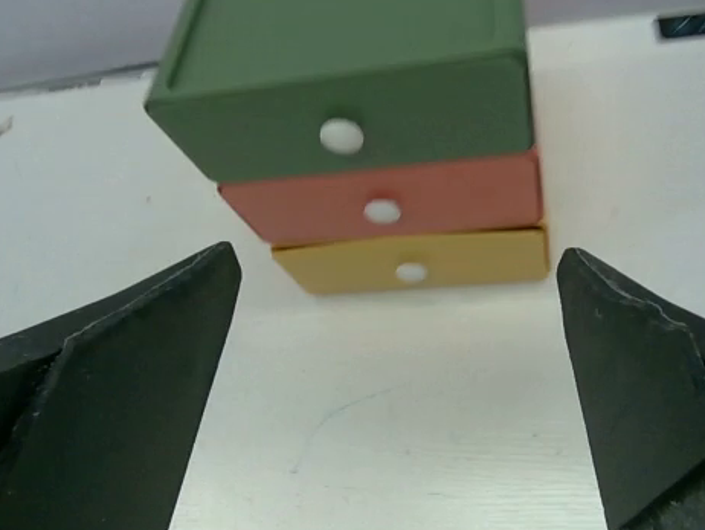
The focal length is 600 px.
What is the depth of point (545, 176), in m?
0.479
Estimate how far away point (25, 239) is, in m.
0.575
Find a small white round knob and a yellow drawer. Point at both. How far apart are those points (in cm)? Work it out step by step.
Small white round knob: at (341, 136), depth ~ 29.0 cm
Yellow drawer: at (507, 255), depth ~ 39.9 cm
Difference across the image ~ 11.8 cm
Depth difference = 39.9 - 29.0 = 10.9 cm
Straight-line distance = sqrt(difference across the image**2 + depth difference**2) = sqrt(11.8**2 + 10.9**2) = 16.1 cm
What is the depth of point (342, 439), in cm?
39.8
